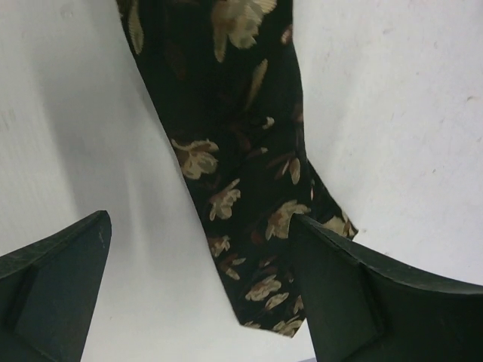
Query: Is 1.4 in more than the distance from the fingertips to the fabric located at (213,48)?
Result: Nope
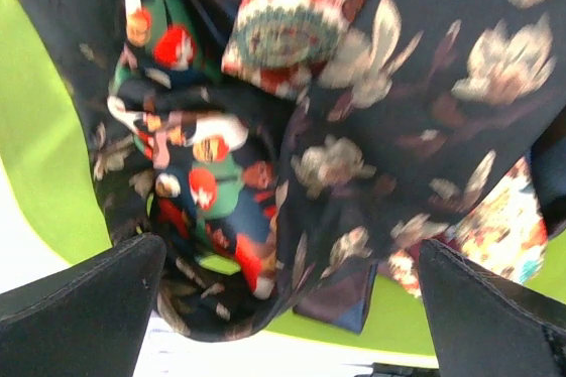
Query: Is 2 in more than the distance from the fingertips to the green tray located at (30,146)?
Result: Nope
